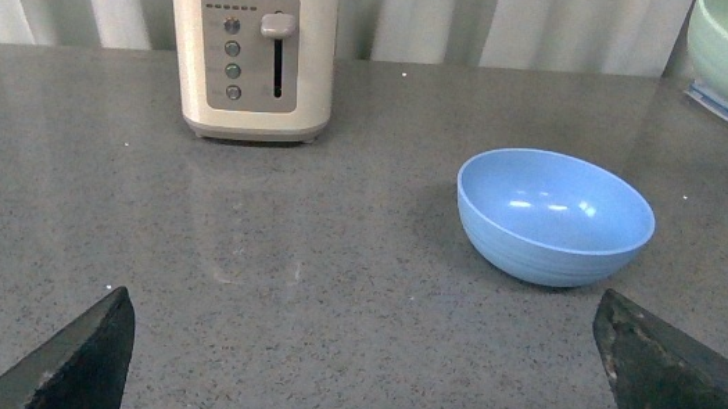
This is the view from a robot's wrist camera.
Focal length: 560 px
**what is distance of the green bowl @ (718, 35) to the camera**
About 0.336 meters.

**I'd like the distance from the camera to the blue bowl @ (549, 218).**
About 0.441 meters.

**How far does the blue bowl @ (549, 218) sit to either side of the jaws?**
Right: 0.185 meters.

**For alignment with the green bowl @ (718, 35), would you move the gripper left or right?**
Right.

